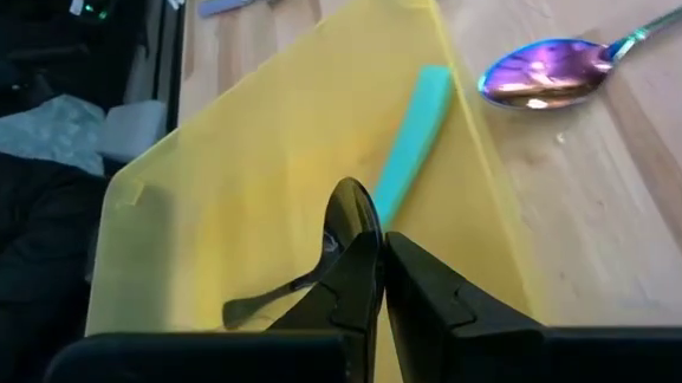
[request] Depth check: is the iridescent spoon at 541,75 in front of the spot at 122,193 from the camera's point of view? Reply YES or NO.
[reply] YES
